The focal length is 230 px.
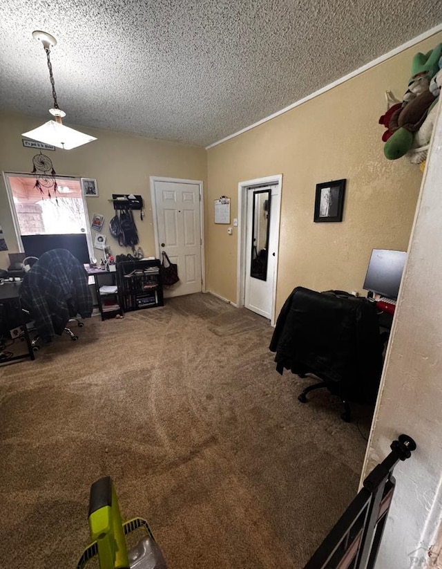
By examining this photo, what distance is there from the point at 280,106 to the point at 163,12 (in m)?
1.62

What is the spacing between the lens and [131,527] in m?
0.92

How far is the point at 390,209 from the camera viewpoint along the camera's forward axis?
194cm

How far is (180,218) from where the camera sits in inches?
168

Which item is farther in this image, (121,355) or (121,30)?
(121,355)

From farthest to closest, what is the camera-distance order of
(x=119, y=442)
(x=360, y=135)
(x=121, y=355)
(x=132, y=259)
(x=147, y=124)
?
(x=132, y=259), (x=147, y=124), (x=121, y=355), (x=360, y=135), (x=119, y=442)

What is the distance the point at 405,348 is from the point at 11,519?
1.95 m

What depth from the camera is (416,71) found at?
154 cm

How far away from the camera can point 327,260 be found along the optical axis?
98.3 inches

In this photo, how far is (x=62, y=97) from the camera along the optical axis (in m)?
2.53

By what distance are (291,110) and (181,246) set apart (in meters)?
2.65

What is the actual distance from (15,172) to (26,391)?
108 inches

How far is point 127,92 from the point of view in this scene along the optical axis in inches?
95.2

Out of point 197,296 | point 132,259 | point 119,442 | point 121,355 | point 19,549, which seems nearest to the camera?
point 19,549

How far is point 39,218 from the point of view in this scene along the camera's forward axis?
129 inches

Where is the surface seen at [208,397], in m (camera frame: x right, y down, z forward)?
(-0.11, 0.97, 2.00)

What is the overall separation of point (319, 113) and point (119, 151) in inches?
111

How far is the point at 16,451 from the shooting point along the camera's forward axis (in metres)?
1.53

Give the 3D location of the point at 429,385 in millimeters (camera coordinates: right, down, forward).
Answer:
(545, 264, 612)

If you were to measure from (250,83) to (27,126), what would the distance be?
285 cm

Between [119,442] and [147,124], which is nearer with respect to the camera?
[119,442]

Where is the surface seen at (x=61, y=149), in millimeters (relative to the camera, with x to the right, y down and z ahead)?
(-2193, -1847, 3207)

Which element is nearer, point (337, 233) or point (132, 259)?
point (337, 233)
